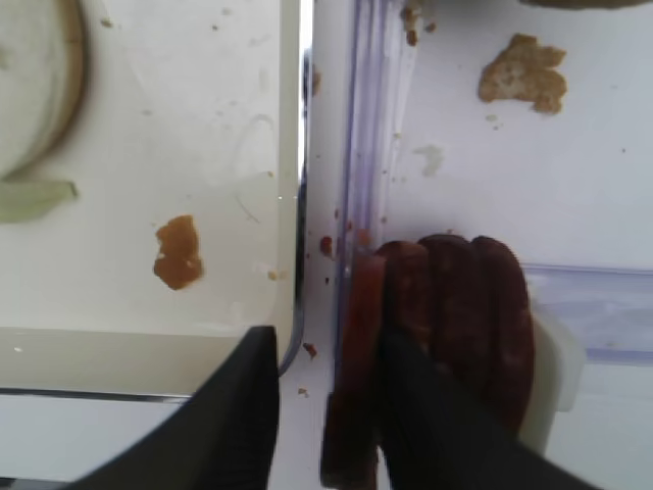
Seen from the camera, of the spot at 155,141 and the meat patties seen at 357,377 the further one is the spot at 155,141.
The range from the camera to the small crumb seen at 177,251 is 170 mm.
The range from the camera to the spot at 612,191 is 162 mm.
